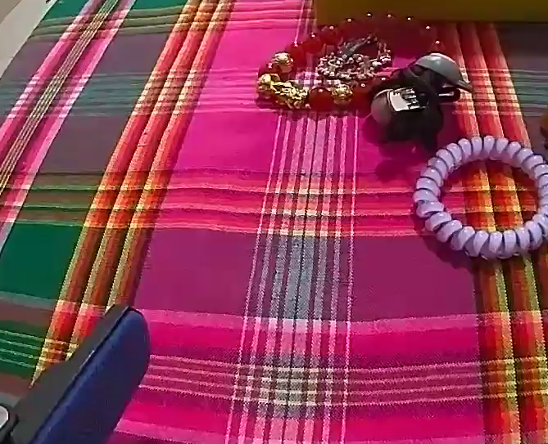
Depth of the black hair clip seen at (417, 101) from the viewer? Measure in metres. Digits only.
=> 0.18
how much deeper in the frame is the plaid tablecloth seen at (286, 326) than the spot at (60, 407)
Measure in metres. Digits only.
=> 0.07
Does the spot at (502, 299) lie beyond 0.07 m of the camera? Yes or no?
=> yes
